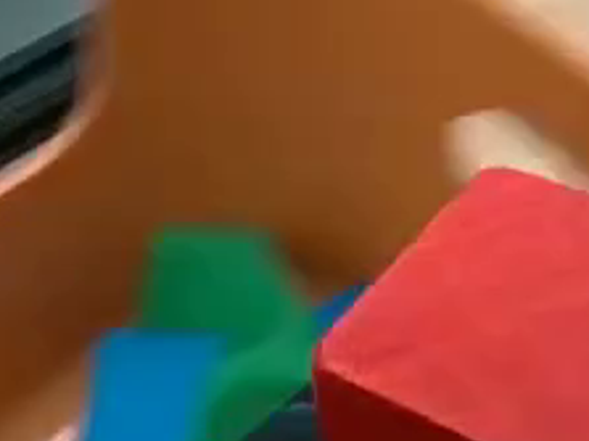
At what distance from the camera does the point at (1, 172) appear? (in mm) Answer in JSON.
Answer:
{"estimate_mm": 266}
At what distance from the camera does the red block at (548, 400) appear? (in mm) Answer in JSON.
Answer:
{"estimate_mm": 64}
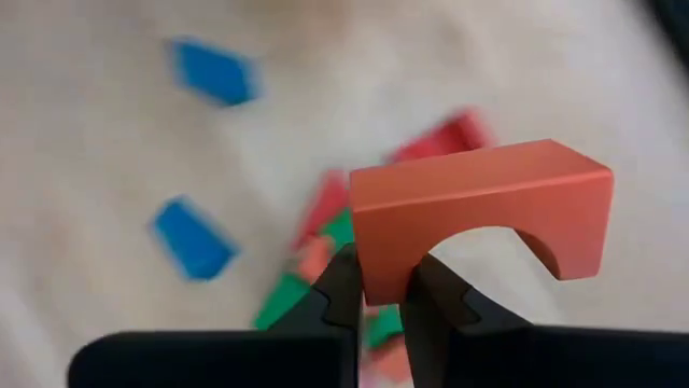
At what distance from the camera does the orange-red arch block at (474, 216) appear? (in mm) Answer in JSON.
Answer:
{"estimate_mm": 79}
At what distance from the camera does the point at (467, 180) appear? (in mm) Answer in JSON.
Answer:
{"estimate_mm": 81}
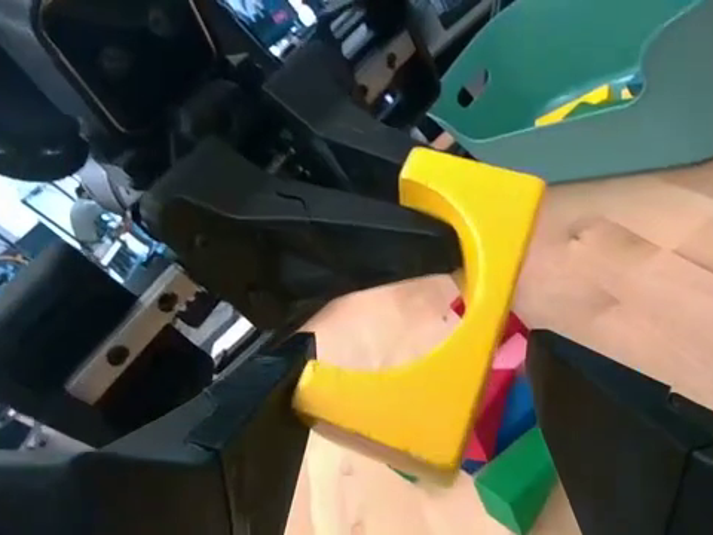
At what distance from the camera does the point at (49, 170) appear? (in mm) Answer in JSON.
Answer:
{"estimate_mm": 199}
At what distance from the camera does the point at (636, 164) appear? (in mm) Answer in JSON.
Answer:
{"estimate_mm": 370}
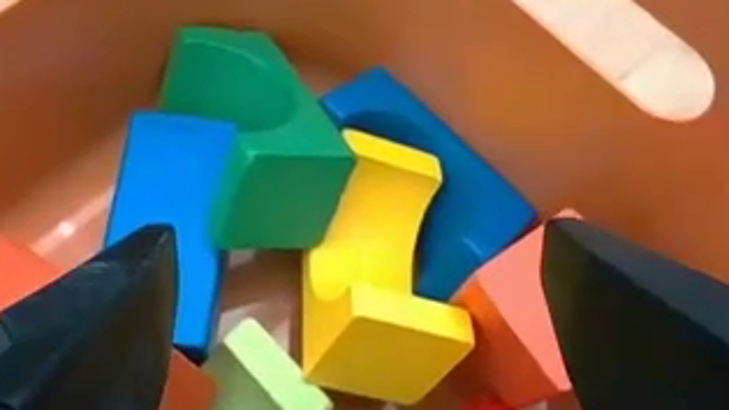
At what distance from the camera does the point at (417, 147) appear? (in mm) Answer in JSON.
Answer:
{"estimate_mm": 212}
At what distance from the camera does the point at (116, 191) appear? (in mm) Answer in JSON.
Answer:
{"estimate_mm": 189}
